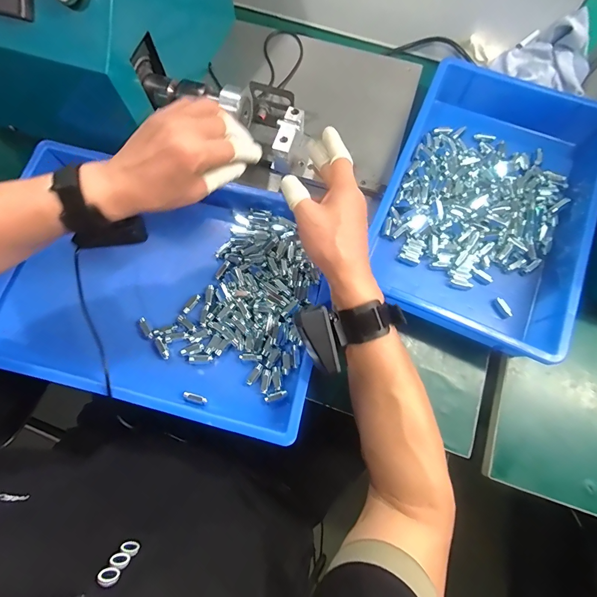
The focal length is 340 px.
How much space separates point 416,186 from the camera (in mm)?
464

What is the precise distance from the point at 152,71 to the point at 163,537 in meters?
0.484

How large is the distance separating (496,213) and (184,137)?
0.387m

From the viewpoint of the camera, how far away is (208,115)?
322 millimetres

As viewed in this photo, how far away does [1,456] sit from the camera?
28.7 cm

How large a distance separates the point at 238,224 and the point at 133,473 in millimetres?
311

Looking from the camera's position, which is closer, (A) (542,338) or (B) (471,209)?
(A) (542,338)

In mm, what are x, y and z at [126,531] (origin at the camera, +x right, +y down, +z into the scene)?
(-122, 166, 242)

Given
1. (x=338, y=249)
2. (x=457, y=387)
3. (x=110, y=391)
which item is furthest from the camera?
(x=457, y=387)

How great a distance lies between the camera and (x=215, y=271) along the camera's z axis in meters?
0.450

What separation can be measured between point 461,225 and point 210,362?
0.361 m

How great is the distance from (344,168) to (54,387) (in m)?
0.850

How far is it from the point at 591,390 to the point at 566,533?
1.224 feet

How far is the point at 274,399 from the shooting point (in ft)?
1.312

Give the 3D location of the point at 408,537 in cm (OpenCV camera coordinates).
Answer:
(9.2, 20.1, 28.7)

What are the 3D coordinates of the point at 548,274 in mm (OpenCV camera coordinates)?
(319, -30, 435)

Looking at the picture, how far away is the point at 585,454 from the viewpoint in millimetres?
398

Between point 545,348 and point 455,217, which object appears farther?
point 455,217

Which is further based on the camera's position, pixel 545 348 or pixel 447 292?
pixel 447 292

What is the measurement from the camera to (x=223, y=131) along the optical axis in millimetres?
328

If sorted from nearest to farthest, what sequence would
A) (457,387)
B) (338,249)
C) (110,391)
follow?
(338,249), (110,391), (457,387)

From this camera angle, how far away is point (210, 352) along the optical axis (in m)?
0.415

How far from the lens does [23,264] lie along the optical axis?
0.441m
